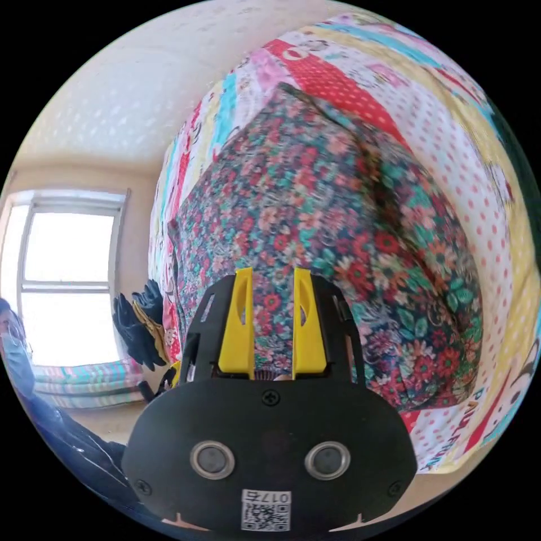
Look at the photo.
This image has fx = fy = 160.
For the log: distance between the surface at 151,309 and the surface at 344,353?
731 mm
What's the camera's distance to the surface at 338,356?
62 mm
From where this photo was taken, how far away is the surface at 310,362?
62 mm
